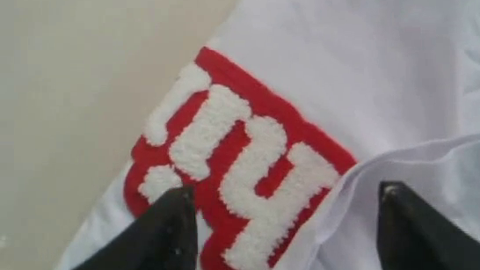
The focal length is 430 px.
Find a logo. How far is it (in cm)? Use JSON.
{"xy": [221, 134], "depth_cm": 20.1}
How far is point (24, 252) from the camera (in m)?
0.254
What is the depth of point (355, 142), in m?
0.211
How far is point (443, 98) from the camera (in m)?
0.222
